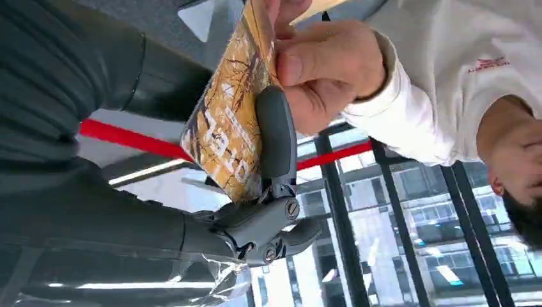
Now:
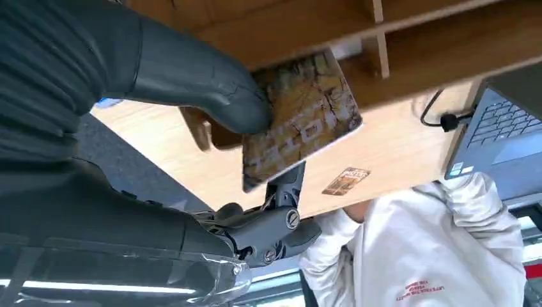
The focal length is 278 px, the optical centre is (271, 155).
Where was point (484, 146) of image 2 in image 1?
out of view
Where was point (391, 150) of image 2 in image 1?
out of view
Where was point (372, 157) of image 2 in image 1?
out of view
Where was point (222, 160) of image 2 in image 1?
out of view
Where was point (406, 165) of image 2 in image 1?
out of view
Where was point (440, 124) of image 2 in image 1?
out of view
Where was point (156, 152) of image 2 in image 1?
out of view
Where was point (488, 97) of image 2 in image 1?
out of view
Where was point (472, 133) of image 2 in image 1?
out of view
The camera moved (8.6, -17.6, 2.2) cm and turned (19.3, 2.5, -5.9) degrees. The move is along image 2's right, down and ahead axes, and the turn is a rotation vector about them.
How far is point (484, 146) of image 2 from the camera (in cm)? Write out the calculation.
In image 1: out of view, so can't triangulate
Estimated depth ≈ 45.9 cm
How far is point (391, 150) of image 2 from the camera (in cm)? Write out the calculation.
In image 1: out of view, so can't triangulate
Estimated depth ≈ 44.4 cm
